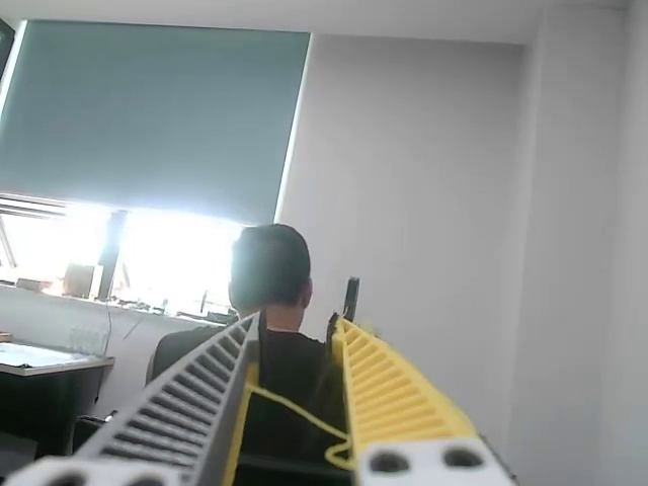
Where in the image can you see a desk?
(46, 356)

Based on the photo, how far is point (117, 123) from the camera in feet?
7.501

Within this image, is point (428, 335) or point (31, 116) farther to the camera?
point (31, 116)

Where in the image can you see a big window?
(133, 254)

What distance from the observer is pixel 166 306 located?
2.124 metres

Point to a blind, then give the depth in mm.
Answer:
[153, 112], 2257 mm

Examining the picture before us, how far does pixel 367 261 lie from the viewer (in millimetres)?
1846

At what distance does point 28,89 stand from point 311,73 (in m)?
1.545

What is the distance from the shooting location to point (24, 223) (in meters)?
2.333

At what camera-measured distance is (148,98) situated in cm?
228.2

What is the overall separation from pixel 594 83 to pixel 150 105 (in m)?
1.916

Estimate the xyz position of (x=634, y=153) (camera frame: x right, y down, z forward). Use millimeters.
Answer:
(1062, -276, 1515)

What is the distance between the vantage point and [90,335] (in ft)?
6.976

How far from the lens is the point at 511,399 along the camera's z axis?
148.7 centimetres

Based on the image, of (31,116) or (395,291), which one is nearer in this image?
(395,291)

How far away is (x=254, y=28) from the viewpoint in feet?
7.206

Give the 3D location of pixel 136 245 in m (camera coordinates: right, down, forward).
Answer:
(-0.843, 0.040, 2.214)

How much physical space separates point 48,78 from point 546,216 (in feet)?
8.154

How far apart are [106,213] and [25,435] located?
1.004 metres
